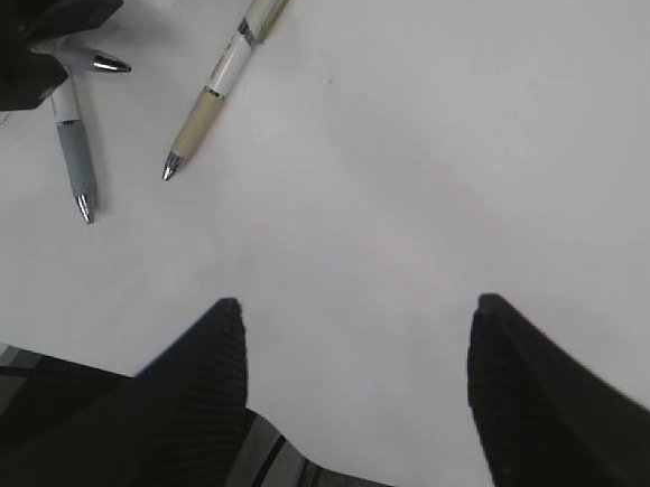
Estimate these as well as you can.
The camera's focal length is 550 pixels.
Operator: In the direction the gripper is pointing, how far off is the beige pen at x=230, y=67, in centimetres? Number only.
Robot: 19.4
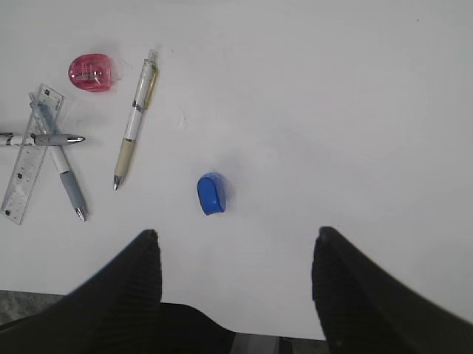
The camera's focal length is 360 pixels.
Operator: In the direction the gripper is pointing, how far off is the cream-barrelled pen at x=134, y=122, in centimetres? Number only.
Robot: 26.0
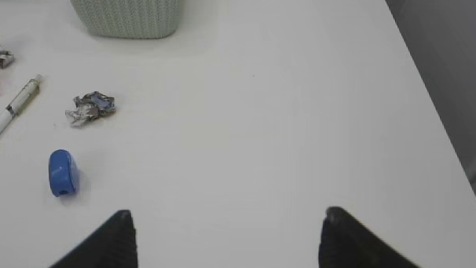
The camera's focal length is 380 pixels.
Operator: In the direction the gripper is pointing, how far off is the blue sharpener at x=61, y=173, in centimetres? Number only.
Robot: 20.9
